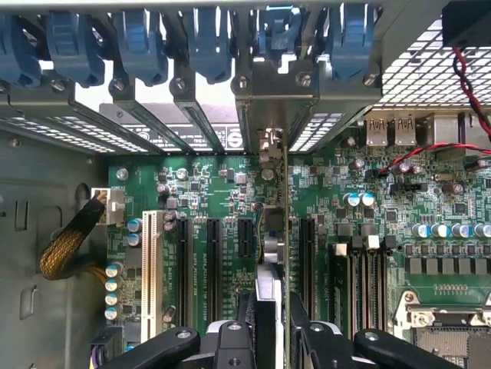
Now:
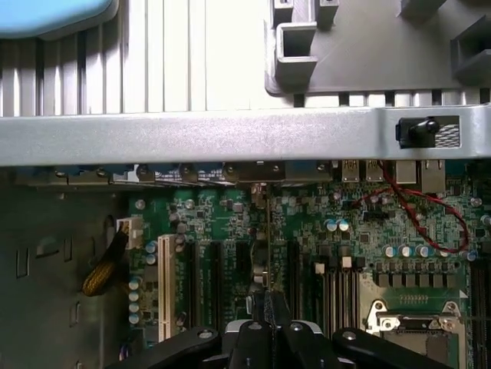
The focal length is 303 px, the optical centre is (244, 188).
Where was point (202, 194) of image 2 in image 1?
[197, 163]
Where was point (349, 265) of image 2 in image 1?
[376, 246]
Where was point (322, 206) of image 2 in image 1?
[341, 177]
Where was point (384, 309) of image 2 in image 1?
[416, 301]
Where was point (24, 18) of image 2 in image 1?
out of view
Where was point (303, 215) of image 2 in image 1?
[318, 188]
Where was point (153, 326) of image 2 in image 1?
[135, 323]
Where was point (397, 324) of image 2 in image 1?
[432, 319]
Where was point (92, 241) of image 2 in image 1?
[58, 212]
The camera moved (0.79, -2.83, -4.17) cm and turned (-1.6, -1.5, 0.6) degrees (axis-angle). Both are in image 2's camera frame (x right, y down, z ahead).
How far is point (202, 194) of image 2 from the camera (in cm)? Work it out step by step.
Same point in image 1: (197, 163)
Lens distortion: small
Corrected for the turn = (197, 163) rotated by (1.6, 1.5, -0.6) degrees = (205, 155)
Parallax in y = 155 − 194 = -39 px
Pixels from centre = 155 − 188 = -33 px
Depth = (focal length × move down − pixels from centre × move ahead) ÷ parallax = (303 × (-2.83) − (-33) × (-4.17)) ÷ (-39) = (-857.49 − 137.61) ÷ (-39) = -995.1 ÷ (-39) = 25.5 cm
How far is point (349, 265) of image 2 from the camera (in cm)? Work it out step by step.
Same point in image 1: (376, 246)
Lens distortion: small
Corrected for the turn = (376, 246) rotated by (1.6, 1.5, -0.6) degrees = (385, 236)
Parallax in x = 385 − 349 = 36 px
Pixels from centre = 385 − 244 = 141 px
Depth = (focal length × move right − pixels from centre × move ahead) ÷ parallax = (303 × 0.79 − 141 × (-4.17)) ÷ 36 = (239.37 − (-587.97)) ÷ 36 = 827.34 ÷ 36 = 23.0 cm
